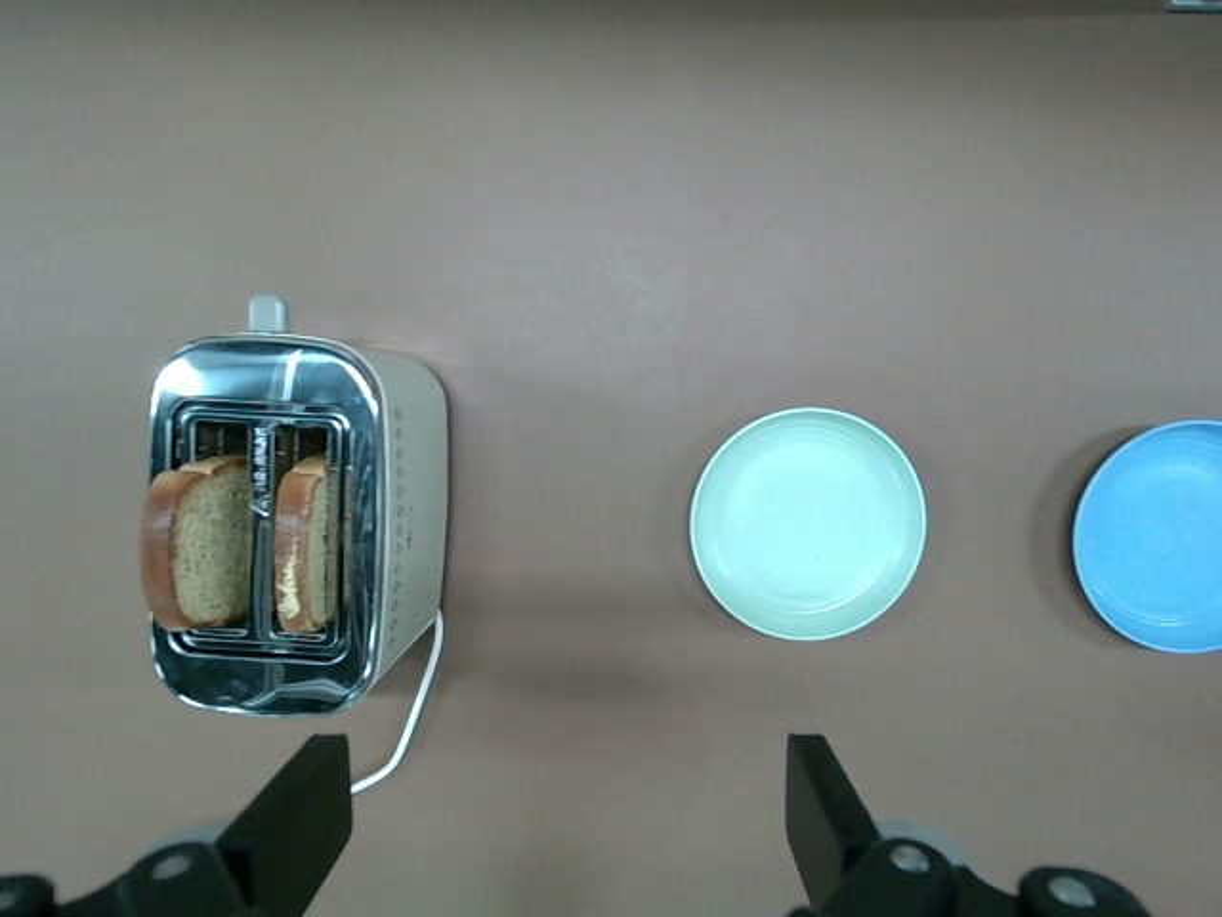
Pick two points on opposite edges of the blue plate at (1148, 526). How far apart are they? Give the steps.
Actual size ≈ 18.3 cm
Opposite edges: (1147, 432), (1147, 644)
Apparent size = 644 − 432 = 212 px
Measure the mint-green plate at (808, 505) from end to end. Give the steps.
Actual size ≈ 20.0 cm
Opposite edges: (690, 524), (925, 524)
Apparent size = 925 − 690 = 235 px
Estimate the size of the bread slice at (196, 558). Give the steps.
Actual size ≈ 10.1 cm
Opposite edges: (196, 463), (196, 627)
Apparent size = 627 − 463 = 164 px
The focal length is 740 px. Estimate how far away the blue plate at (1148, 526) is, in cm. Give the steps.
Depth = focal length × actual size ÷ apparent size = 740 × 18.3 ÷ 212 = 63.9 cm
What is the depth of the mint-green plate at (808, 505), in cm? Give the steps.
Depth = focal length × actual size ÷ apparent size = 740 × 20.0 ÷ 235 = 63.0 cm
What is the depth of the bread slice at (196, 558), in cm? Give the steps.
Depth = focal length × actual size ÷ apparent size = 740 × 10.1 ÷ 164 = 45.6 cm
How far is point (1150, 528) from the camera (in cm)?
63.6
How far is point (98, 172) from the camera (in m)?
0.63
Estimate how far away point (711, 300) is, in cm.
63.1
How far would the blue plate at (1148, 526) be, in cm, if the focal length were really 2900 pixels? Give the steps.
Depth = focal length × actual size ÷ apparent size = 2900 × 18.3 ÷ 212 = 250.3 cm
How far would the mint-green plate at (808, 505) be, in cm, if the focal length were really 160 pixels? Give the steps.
Depth = focal length × actual size ÷ apparent size = 160 × 20.0 ÷ 235 = 13.6 cm
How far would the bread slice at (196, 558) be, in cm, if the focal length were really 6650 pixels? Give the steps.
Depth = focal length × actual size ÷ apparent size = 6650 × 10.1 ÷ 164 = 409.5 cm
